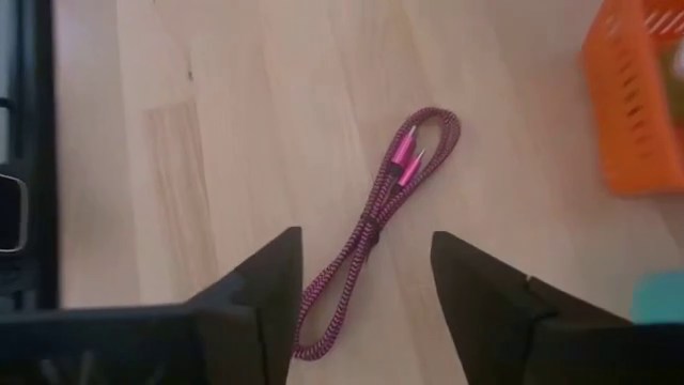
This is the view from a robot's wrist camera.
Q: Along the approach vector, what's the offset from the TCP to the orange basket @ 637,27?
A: That'd be 0.070m.
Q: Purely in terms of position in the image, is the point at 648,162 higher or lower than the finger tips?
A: The point at 648,162 is higher in the image.
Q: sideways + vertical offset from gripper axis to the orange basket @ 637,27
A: Move 0.118m to the right and 0.070m up.
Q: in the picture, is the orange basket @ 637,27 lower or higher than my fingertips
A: The orange basket @ 637,27 is higher in the picture.
